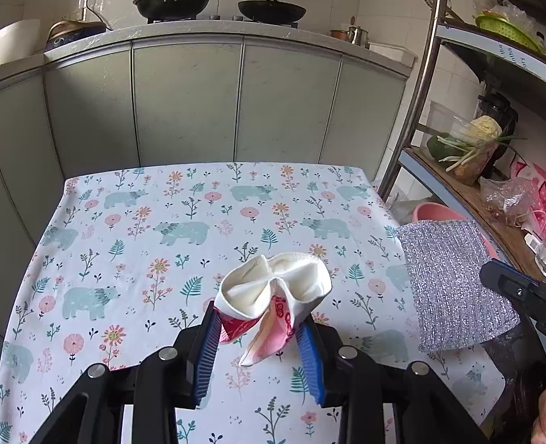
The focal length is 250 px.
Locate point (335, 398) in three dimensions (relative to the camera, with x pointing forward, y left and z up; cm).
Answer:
(6.0, -2.0, -5.3)

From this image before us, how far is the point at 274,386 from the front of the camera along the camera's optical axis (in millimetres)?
155

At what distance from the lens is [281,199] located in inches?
13.62

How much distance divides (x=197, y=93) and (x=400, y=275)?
33.88 inches

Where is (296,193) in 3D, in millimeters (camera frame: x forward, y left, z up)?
(364, -35, 43)

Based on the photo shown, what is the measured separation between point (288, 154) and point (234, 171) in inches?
29.26

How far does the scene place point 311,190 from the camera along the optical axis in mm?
376

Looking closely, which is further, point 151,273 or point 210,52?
point 210,52

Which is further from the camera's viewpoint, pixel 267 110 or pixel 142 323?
pixel 267 110

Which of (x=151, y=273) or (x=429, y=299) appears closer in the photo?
(x=429, y=299)

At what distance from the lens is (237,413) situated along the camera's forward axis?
13.4cm

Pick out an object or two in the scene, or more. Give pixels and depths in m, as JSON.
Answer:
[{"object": "bear-and-flower cloth", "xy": [165, 230], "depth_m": 0.265}]

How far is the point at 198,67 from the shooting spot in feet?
2.381

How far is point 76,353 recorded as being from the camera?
0.135 metres

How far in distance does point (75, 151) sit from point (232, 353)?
3.395ft

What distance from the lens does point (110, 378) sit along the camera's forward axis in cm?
5.5

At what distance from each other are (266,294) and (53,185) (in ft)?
3.522

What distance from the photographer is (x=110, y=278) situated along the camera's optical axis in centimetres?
20.2
